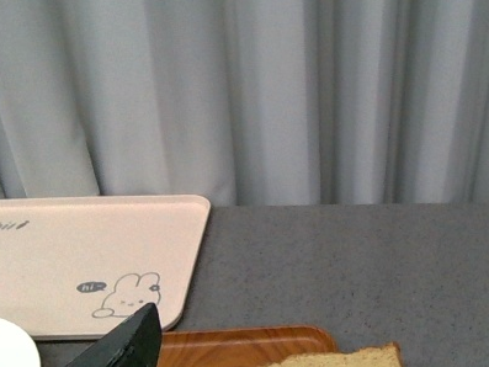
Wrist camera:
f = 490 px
Is the orange wood-grain tray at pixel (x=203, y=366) to the gripper's left or to its right?
Left
Going by the picture from the wrist, should the gripper shift up or shift down to point at the orange wood-grain tray?
Down
Tell me whether the jaws would still fall short of the orange wood-grain tray once pushed 16 centimeters along their axis. (yes/no)
Yes
